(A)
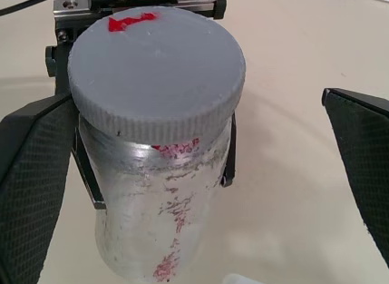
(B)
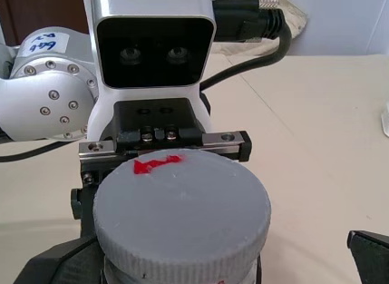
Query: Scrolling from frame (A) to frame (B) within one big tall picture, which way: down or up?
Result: up
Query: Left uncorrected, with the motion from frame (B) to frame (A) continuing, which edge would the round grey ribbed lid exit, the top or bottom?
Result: top
